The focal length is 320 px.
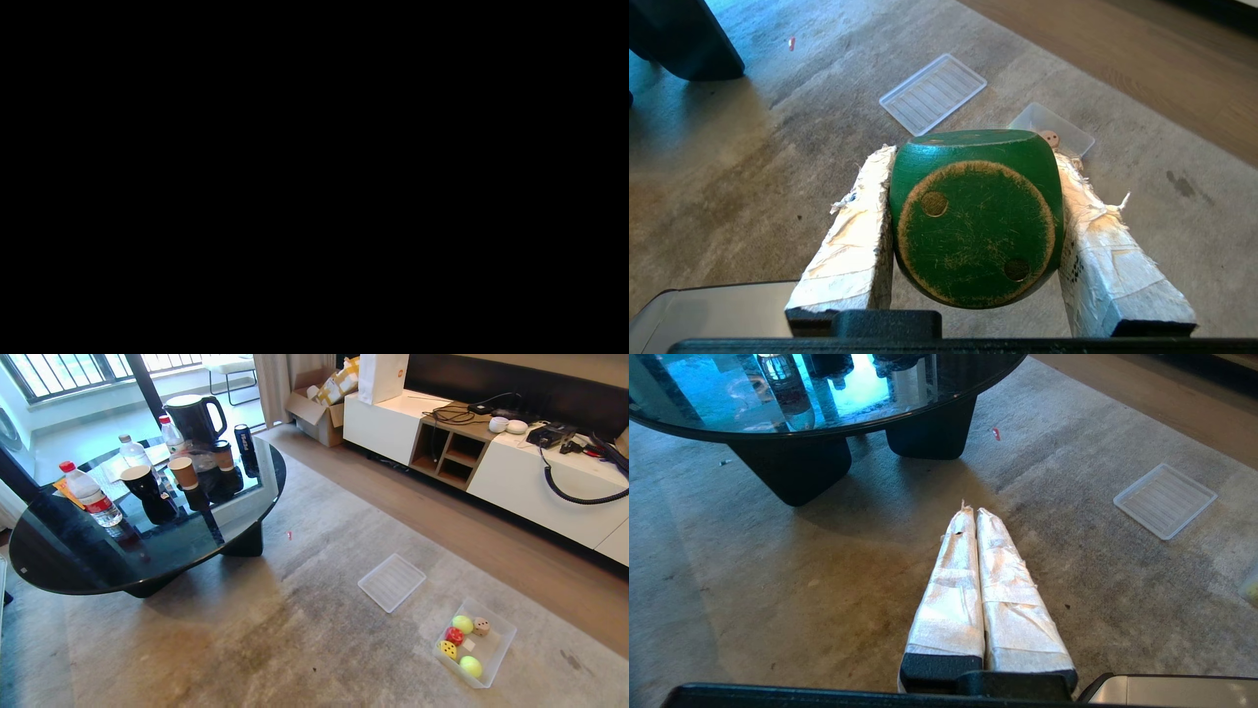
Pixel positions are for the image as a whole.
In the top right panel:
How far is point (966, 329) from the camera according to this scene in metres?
0.632

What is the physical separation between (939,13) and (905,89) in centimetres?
35.7

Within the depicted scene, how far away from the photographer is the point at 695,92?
1005 mm

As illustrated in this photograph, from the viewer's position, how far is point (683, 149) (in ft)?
2.959

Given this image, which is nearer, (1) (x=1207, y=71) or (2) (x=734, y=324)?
(2) (x=734, y=324)

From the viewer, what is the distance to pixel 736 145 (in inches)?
35.14

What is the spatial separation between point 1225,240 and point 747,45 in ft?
4.897

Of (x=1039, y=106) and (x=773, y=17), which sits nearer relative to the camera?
(x=1039, y=106)

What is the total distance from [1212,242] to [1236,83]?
0.498 m

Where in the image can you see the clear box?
[1074,138]

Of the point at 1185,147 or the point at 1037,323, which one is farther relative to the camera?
the point at 1185,147

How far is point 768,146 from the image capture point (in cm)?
88.1

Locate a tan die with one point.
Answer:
(1049, 138)

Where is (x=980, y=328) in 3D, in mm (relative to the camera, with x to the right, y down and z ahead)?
(71, 300, 631)

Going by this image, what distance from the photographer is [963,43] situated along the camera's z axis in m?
1.003

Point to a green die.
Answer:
(974,216)

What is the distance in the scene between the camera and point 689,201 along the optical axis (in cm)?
82.1

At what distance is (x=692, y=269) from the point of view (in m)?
0.737

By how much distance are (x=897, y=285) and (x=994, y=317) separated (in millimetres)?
208

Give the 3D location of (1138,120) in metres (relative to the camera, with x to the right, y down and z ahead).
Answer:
(0.513, -0.155, 0.825)
